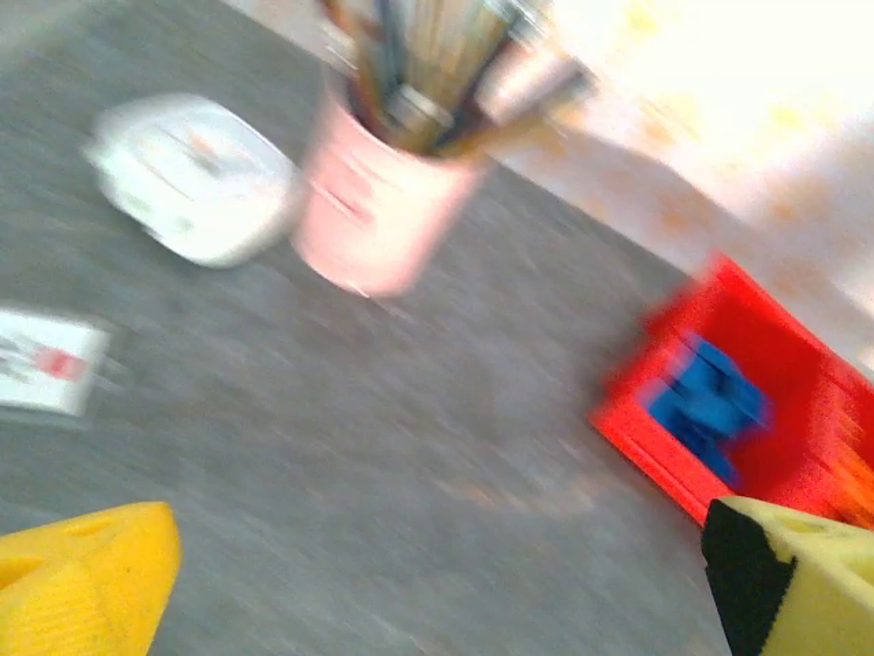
the small card left or right of hand ... left
the small card depth from viewpoint (m) ... 0.248
